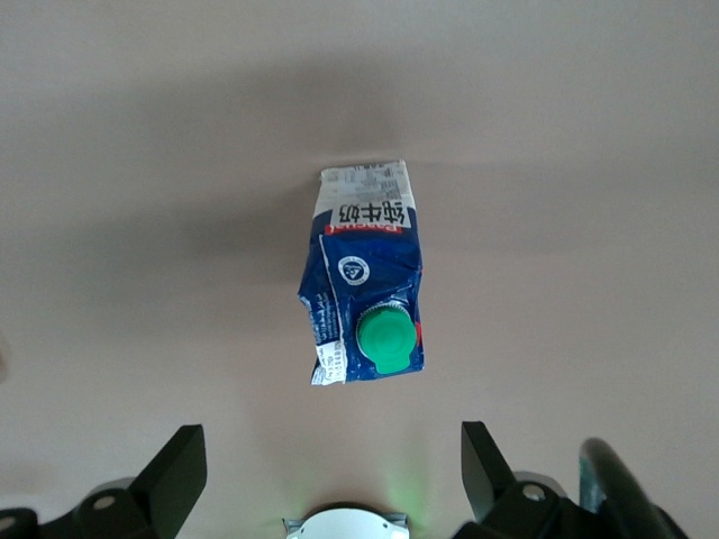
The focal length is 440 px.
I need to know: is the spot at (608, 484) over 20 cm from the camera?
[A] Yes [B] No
[B] No
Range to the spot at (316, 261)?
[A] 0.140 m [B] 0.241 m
[B] 0.241 m
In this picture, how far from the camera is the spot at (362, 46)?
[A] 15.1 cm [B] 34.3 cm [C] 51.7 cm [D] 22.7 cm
[B] 34.3 cm
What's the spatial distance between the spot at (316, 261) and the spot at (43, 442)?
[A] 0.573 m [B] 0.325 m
[A] 0.573 m
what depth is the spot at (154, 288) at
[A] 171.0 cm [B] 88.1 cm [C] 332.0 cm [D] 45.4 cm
[D] 45.4 cm
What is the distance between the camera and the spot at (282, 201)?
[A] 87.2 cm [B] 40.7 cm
[B] 40.7 cm
